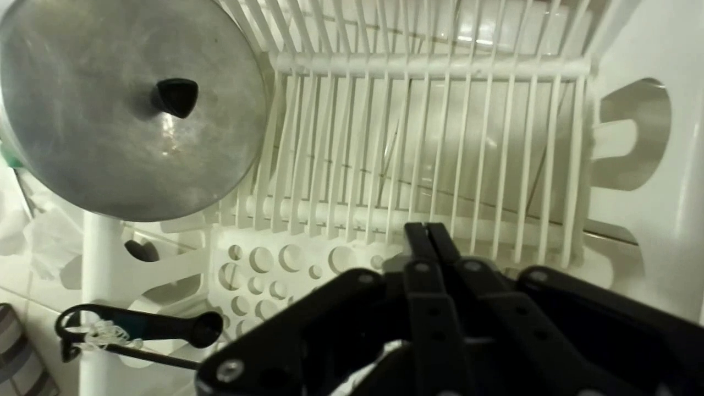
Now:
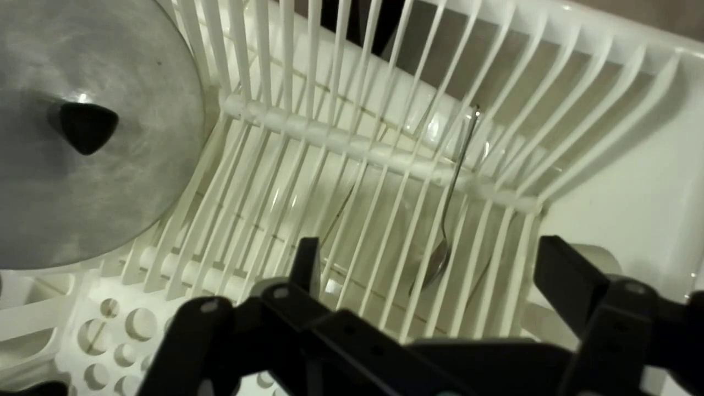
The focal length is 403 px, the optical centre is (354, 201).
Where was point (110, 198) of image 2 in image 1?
[209, 156]
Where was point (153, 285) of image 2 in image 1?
[260, 225]
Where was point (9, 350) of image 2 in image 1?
[175, 293]
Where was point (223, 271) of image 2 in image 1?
[309, 203]
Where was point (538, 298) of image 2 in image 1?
[604, 152]
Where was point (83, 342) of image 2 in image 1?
[224, 283]
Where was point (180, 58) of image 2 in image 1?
[230, 31]
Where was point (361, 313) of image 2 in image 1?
[434, 213]
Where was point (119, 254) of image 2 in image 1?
[229, 206]
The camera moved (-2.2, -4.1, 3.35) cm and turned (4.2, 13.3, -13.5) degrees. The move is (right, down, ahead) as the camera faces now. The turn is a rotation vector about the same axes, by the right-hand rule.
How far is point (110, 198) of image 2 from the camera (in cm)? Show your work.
In image 1: (209, 156)
Lens distortion: small
Corrected for the turn = (209, 156) rotated by (-4.2, -13.3, 13.5) degrees = (108, 134)
Parallax in y = 134 - 198 = -64 px
Pixels from centre = 134 - 201 = -67 px
Depth = (focal length × move down - pixels from centre × move ahead) / parallax = (403 × (-4.1) - (-67) × 3.35) / (-64) = (-1652.3 - (-224.45)) / (-64) = -1427.85 / (-64) = 22.3 cm
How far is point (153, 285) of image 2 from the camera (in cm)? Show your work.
In image 1: (260, 225)
Lens distortion: small
Corrected for the turn = (260, 225) rotated by (-4.2, -13.3, 13.5) degrees = (147, 222)
Parallax in y = 222 - 285 = -63 px
Pixels from centre = 222 - 201 = 21 px
Depth = (focal length × move down - pixels from centre × move ahead) / parallax = (403 × (-4.1) - 21 × 3.35) / (-63) = (-1652.3 - 70.35) / (-63) = -1722.65 / (-63) = 27.3 cm
